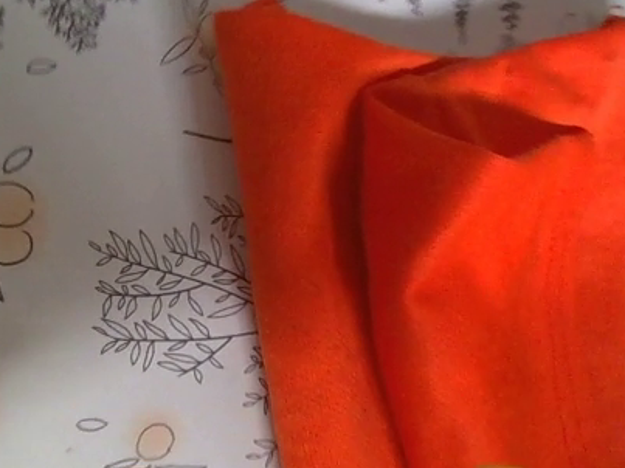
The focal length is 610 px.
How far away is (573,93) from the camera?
0.555ft

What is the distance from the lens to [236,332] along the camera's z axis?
14.1 centimetres

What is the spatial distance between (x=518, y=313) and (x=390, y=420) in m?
0.05

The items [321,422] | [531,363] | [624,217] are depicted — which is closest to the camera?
[321,422]

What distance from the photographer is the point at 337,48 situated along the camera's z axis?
14.0cm

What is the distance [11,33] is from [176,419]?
0.09 meters

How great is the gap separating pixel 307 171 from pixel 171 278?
0.04 meters

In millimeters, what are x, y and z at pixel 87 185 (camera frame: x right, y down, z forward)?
(-47, -10, 126)

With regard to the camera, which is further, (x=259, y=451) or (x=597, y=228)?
(x=597, y=228)

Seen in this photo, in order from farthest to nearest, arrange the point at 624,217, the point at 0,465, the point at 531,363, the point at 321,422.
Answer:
the point at 624,217 → the point at 531,363 → the point at 321,422 → the point at 0,465

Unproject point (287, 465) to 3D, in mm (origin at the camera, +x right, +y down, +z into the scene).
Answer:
(-6, 55, 140)

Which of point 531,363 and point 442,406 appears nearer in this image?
point 442,406

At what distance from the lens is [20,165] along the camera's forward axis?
120 millimetres

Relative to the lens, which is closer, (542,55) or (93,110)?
(93,110)

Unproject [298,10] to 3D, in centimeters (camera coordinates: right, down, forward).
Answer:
(-0.4, -5.6, 15.5)

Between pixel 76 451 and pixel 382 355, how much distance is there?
6.8cm

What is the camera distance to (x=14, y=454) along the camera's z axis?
0.12 metres

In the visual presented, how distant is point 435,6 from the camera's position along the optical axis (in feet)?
0.59

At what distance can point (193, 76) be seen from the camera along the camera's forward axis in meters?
0.14

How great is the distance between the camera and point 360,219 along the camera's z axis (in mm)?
138

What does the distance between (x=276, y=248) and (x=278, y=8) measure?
55mm

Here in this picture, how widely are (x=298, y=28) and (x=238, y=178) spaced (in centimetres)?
3.6

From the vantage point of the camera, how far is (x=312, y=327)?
0.13 m
